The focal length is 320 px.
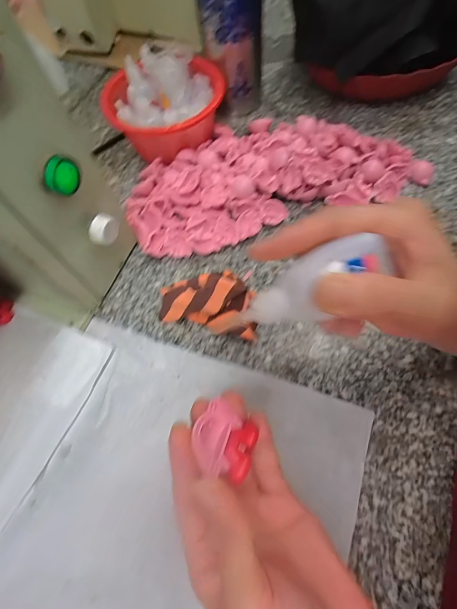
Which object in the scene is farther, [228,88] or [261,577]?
[228,88]

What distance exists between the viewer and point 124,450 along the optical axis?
0.277 m

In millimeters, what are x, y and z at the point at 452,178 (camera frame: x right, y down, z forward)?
(274, -154, 394)

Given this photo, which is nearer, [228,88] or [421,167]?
[421,167]

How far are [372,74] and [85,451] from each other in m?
0.533

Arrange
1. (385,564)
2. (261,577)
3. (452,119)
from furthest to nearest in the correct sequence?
(452,119) > (385,564) > (261,577)

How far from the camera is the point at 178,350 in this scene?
0.321 metres

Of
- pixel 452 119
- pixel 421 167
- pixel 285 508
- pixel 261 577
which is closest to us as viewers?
pixel 261 577

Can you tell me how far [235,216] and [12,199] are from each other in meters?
0.221

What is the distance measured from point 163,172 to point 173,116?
0.216 ft

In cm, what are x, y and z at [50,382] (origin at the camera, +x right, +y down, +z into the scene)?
(-17.0, 7.5, 30.7)

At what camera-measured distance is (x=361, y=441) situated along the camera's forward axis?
27.3cm

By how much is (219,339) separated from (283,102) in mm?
378

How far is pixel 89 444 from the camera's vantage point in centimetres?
28.3

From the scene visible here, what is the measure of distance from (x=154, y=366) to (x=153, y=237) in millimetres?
146

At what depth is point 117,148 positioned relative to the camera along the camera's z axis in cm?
46.5

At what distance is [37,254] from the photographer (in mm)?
258

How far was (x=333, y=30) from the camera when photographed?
1.378 ft

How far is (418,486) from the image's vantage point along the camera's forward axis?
0.260 metres

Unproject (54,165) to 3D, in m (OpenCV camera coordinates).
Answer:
(-0.126, -0.100, 0.232)

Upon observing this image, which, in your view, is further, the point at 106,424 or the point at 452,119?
the point at 452,119

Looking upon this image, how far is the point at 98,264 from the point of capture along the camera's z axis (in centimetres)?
33.5

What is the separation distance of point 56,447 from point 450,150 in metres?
0.560
